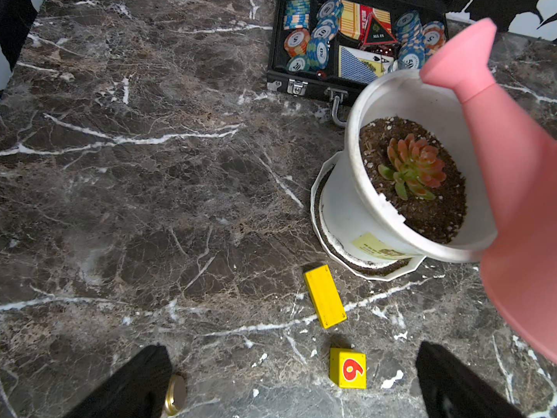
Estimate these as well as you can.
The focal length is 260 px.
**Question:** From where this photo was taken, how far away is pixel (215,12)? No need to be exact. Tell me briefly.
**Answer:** Measured from the camera, pixel (215,12) is 41 centimeters away.

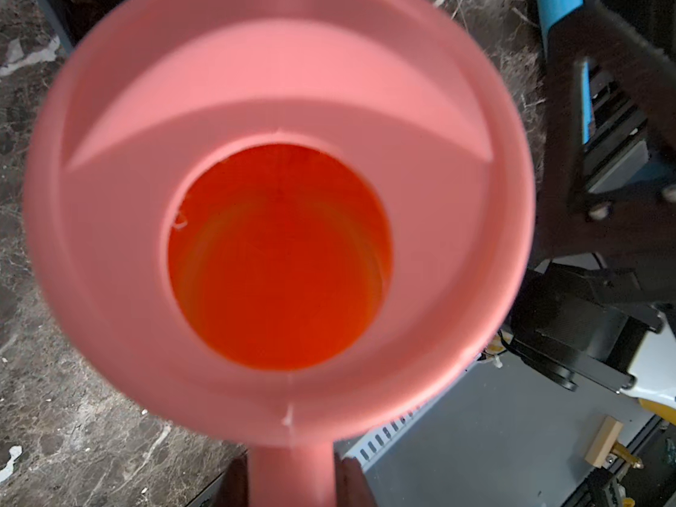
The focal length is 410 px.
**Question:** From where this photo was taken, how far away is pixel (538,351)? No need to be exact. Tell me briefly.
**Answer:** Measured from the camera, pixel (538,351) is 35 centimeters away.

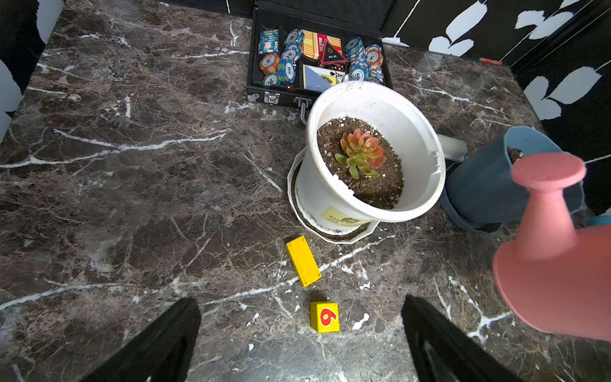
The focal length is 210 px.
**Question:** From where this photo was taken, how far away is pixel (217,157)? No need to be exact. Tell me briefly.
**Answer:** Measured from the camera, pixel (217,157) is 34 centimeters away.

